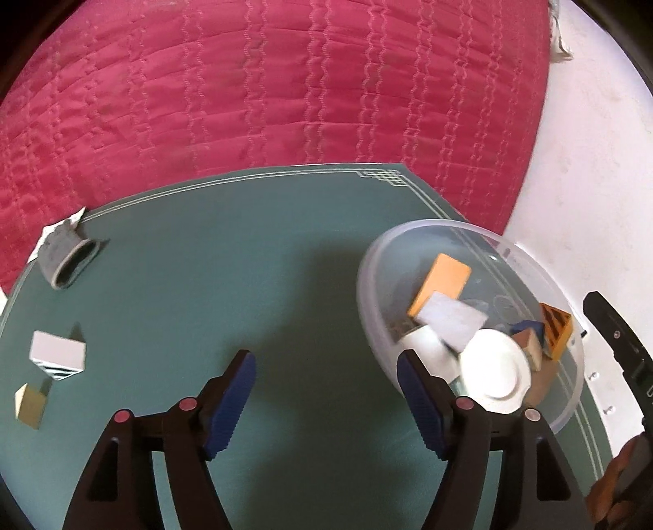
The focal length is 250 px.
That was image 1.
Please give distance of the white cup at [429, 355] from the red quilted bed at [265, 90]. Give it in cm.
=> 42.1
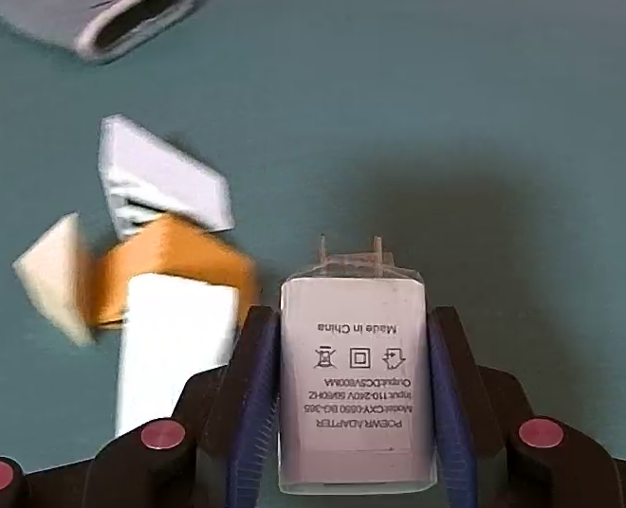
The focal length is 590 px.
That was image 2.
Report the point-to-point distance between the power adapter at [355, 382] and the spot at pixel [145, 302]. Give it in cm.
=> 7.9
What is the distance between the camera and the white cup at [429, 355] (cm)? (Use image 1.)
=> 14.4
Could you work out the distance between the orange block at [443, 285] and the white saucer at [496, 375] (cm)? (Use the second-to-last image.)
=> 8.1
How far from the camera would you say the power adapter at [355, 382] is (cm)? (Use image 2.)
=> 11.0
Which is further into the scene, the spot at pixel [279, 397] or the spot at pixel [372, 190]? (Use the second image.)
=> spot at pixel [372, 190]
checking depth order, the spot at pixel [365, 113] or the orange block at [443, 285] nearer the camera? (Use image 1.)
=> orange block at [443, 285]
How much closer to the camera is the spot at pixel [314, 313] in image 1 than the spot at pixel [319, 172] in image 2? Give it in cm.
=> 6.4
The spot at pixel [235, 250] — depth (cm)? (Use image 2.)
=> 22.6
